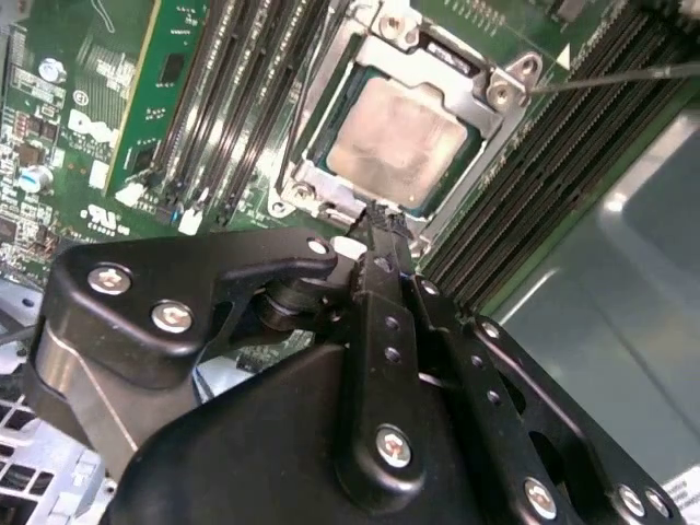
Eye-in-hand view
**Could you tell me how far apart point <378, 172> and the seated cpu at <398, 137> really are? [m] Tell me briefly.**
They're about 0.015m apart.

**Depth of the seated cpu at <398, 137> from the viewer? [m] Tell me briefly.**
The depth is 0.160m.

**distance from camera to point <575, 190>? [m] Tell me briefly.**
0.179m, roughly.

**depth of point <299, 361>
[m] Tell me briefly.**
Point <299, 361> sits about 0.080m away.

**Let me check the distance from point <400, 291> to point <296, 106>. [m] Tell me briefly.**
Roughly 0.085m in a straight line.

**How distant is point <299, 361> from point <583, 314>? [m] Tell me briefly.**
Around 0.138m.

